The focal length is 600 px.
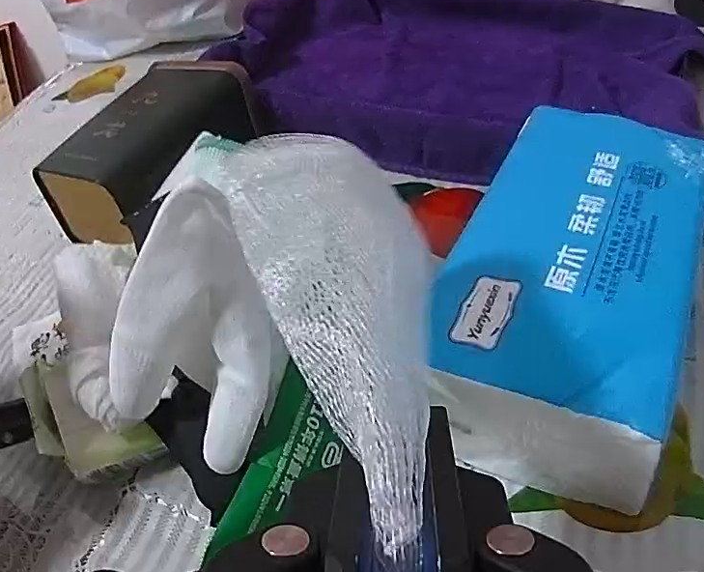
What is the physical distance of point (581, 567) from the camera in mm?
68

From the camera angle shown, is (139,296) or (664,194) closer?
(139,296)

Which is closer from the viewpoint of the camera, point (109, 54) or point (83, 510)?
point (83, 510)

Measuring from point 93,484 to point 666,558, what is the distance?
0.223 metres

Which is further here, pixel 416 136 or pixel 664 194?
pixel 416 136

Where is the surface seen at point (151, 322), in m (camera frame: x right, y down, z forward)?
(-0.058, 0.011, 0.165)

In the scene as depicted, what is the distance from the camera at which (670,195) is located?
199 millimetres

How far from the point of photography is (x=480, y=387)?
167mm

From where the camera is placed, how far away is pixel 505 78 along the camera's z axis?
386 millimetres

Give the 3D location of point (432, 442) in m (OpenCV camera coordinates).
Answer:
(0.014, 0.027, 0.101)

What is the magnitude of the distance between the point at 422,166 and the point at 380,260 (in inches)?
8.34

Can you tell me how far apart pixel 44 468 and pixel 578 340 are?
8.93 inches

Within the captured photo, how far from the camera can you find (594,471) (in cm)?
16.8

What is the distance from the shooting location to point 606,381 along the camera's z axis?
0.156 meters

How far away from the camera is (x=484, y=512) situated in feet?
0.279

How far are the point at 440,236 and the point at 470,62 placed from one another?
0.185 meters

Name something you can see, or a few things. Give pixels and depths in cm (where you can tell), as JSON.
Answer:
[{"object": "purple towel", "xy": [461, 69], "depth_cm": 40.3}, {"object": "dark tin", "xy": [143, 146], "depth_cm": 29.2}, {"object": "green packet", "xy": [288, 444], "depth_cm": 17.8}, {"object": "white mesh net", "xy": [326, 271]}, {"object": "white glove", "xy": [191, 291], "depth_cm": 16.3}, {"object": "blue tissue pack", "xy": [577, 281], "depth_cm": 18.0}]

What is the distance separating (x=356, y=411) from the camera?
0.343 ft
